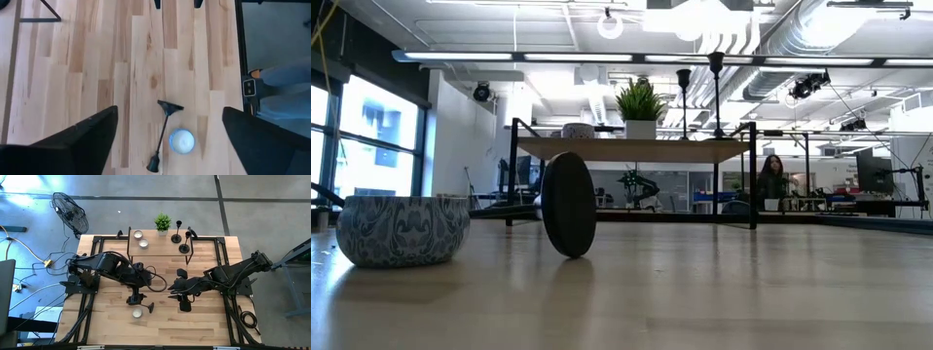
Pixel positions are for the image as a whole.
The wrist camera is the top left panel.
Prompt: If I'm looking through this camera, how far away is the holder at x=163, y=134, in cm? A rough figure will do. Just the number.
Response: 43

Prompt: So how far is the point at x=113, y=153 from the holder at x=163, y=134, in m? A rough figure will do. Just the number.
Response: 0.14

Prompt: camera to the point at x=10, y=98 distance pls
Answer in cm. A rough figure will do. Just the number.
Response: 29

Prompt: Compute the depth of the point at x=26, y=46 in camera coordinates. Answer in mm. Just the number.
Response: 442

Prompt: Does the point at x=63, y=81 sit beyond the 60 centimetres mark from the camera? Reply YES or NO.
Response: NO

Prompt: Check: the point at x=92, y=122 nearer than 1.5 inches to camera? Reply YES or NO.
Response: NO

